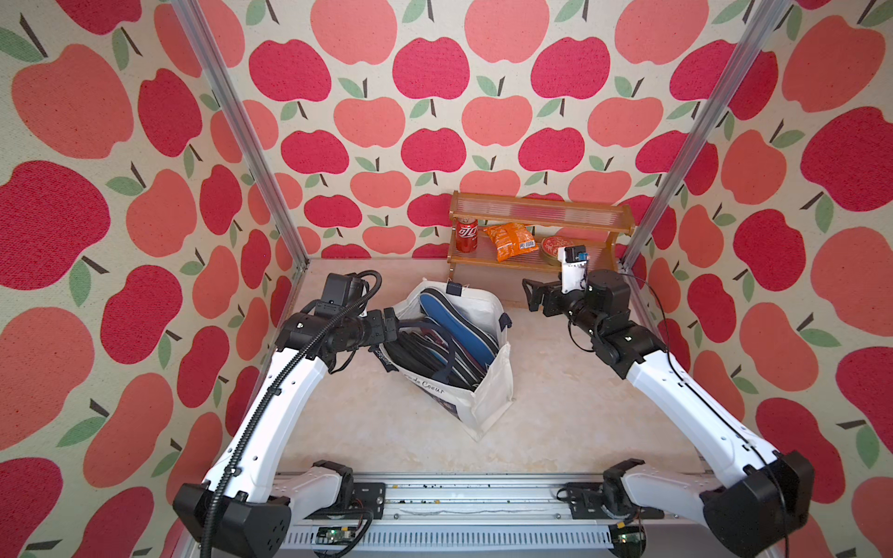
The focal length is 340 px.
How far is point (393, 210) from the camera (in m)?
1.119
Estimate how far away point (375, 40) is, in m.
0.777
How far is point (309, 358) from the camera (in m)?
0.463
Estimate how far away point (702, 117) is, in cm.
87.1
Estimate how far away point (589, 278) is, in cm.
57.8
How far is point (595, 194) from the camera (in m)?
1.074
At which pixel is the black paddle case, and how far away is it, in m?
(419, 356), 0.789 m
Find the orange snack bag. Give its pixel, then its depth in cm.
(510, 240), 100.6 cm
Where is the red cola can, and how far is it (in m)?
(466, 228), 0.960 m
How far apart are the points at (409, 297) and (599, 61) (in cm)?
72.1
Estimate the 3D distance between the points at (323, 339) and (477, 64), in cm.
74.5
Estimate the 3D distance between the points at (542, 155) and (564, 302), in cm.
52.8
